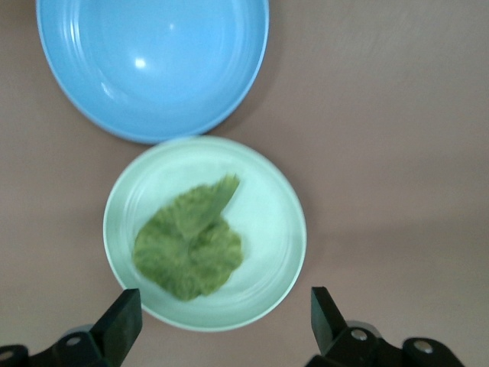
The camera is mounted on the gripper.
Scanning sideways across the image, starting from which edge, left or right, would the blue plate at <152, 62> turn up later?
right
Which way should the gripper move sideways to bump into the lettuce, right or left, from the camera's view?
left
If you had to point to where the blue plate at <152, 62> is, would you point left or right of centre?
left
